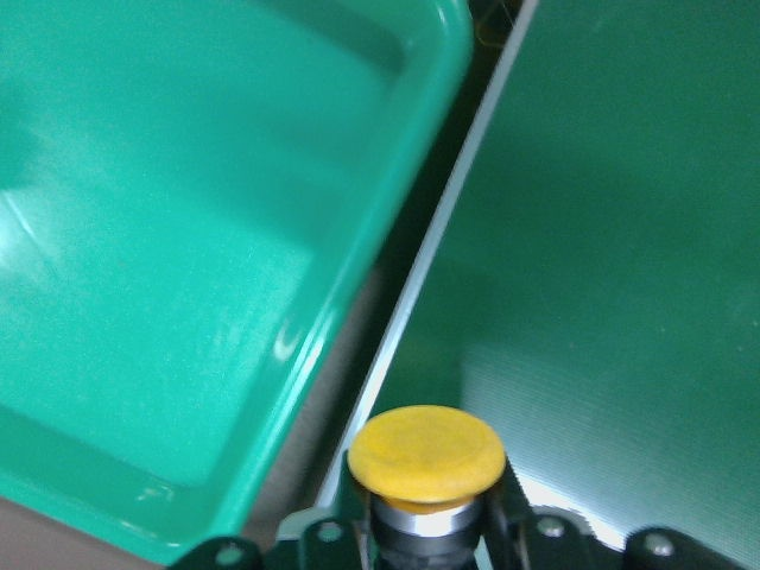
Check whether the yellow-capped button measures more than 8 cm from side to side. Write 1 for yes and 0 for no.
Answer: 0
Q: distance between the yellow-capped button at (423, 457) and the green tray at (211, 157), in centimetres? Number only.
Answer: 14.6
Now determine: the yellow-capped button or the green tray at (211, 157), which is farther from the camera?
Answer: green tray
